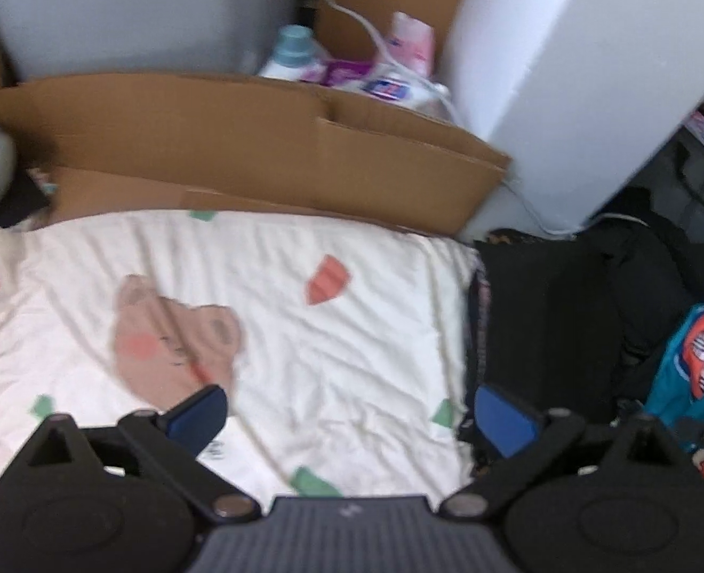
<question>The cream bear-print blanket at (269, 304) is how far from the camera? No need to be exact.</question>
<answer>I'd say 509 millimetres.</answer>
<question>The flattened cardboard box at (226, 149) is how far from the camera? No need to be exact.</question>
<answer>It's 496 millimetres away.</answer>
<question>What's the depth of the white cabinet at (589, 58) in this frame? No need to be exact.</question>
<answer>Roughly 299 millimetres.</answer>
<question>please estimate depth for the surface at (412, 440)
No need to be exact.</question>
<answer>The depth is 460 millimetres.</answer>
<question>Which has more distance from the camera: the surface at (606, 101) or the surface at (379, 10)?</question>
<answer>The surface at (379, 10) sits farther back.</answer>
<question>How far away does the surface at (231, 91) sit from the point where this was shot? No need to be exact.</question>
<answer>The surface at (231, 91) sits about 409 millimetres away.</answer>
<question>whats closer to the camera the surface at (355, 67) or the surface at (560, 197)</question>
<answer>That would be the surface at (355, 67).</answer>
<question>How far does the surface at (345, 441) lie from the point of view of this shot? No need to be exact.</question>
<answer>Somewhere near 449 millimetres.</answer>
